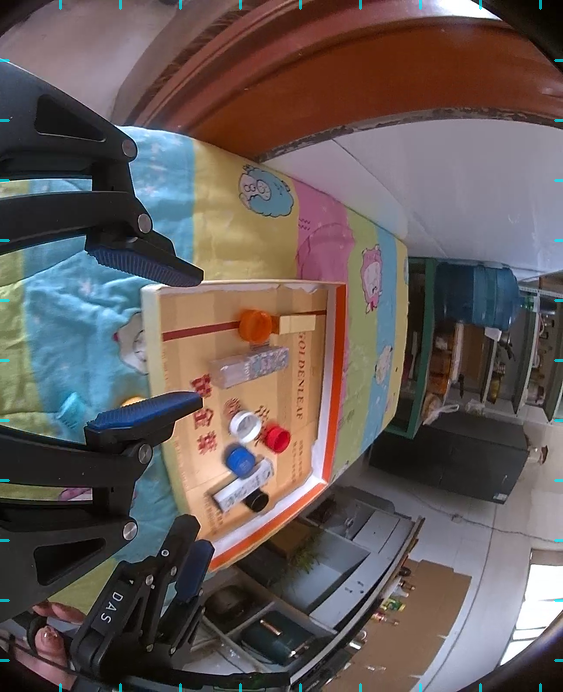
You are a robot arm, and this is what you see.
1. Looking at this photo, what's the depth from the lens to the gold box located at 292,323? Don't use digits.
Twenty-six centimetres.
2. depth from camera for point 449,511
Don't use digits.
One hundred fifty-five centimetres.
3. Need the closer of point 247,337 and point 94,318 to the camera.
Point 94,318.
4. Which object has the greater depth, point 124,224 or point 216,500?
Point 216,500.
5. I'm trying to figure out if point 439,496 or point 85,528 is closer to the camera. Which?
Point 85,528.
